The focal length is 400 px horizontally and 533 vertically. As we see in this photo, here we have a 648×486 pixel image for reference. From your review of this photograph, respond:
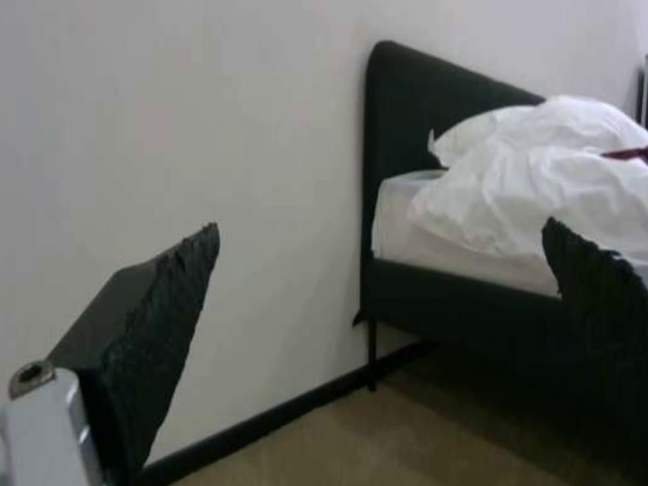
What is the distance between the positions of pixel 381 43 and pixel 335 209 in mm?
396

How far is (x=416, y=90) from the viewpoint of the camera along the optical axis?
4.153ft

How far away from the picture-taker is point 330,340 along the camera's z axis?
1.200 metres

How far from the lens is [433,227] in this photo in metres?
1.024

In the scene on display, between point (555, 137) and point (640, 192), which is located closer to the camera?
point (640, 192)

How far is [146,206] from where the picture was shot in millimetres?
838

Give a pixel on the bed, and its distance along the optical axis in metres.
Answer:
(546, 191), 0.830 metres

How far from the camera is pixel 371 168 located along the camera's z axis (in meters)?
1.202

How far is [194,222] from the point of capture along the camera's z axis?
0.902 metres

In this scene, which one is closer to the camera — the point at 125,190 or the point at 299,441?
the point at 125,190

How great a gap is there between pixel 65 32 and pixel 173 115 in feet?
0.664

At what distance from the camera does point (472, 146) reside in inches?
44.88

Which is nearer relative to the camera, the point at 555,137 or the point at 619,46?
the point at 555,137

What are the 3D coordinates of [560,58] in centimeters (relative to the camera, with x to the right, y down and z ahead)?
(126.5, -73.9, 204.4)

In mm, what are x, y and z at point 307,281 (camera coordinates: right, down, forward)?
(-44, 79, 1120)

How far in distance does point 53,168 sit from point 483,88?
1.379 m

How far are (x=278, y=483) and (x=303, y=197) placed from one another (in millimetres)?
529

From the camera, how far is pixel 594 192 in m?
0.758
